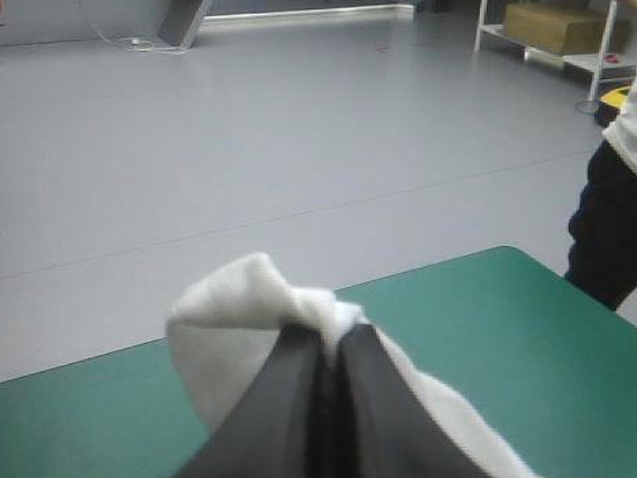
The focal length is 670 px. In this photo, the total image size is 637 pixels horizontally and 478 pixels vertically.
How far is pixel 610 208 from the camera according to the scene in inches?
59.27

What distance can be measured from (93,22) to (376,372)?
5.795m

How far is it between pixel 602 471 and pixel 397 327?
31.4 cm

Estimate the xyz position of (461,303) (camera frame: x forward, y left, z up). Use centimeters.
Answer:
(102.2, -21.4, -9.7)

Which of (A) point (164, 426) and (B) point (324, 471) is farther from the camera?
(A) point (164, 426)

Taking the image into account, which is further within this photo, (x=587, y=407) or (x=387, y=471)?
(x=587, y=407)

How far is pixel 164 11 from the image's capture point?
18.113ft

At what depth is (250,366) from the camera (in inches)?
5.16

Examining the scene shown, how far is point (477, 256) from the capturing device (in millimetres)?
1140

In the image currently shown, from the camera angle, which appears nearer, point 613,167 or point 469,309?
point 469,309

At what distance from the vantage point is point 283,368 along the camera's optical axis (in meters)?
0.099

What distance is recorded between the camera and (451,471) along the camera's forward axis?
7.4 cm

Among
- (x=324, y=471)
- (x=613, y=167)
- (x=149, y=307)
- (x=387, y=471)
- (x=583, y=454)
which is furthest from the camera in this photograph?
(x=149, y=307)

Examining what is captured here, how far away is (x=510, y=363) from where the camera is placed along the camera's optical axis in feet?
2.976

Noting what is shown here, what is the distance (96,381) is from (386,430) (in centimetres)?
84.1

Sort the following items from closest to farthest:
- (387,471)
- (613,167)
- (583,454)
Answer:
(387,471)
(583,454)
(613,167)

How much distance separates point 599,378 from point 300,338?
34.53 inches

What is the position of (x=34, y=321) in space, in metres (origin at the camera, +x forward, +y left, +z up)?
(2.364, 0.968, -0.280)

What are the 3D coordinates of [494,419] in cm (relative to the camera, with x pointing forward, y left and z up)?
(82.1, -20.9, -21.4)

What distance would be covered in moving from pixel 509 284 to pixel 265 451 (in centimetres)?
103.9

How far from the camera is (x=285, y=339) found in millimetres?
109

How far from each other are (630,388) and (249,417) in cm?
90.3

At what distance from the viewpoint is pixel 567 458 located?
776mm
